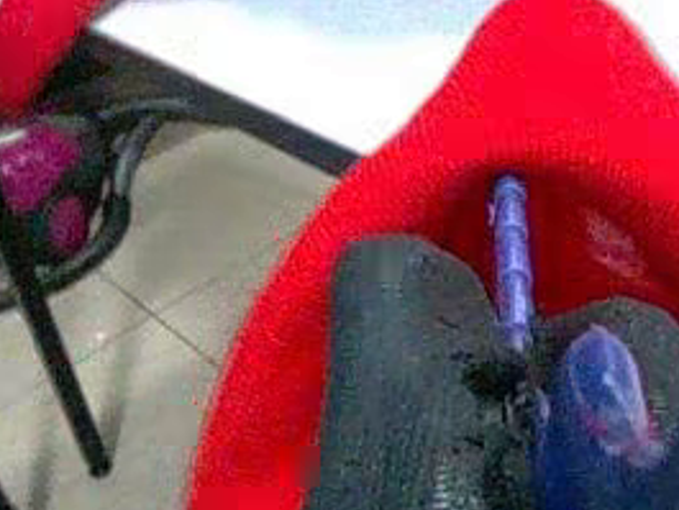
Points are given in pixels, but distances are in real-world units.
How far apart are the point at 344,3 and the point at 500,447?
393 mm

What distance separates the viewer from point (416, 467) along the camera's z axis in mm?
63

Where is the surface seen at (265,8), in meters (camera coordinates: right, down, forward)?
(-0.031, -0.107, 0.451)

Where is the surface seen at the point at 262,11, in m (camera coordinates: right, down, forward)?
(-0.032, -0.106, 0.449)

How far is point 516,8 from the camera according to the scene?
0.125m

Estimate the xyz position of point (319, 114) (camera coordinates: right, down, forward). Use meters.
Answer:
(-0.006, -0.050, 0.368)

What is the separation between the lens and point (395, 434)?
6.5 centimetres

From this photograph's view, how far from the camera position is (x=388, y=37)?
1.326 ft

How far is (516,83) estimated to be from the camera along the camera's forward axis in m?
0.116

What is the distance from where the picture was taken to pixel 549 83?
115mm

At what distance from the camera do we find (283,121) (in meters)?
0.373

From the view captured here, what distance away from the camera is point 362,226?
4.65 inches

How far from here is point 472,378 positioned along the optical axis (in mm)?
71
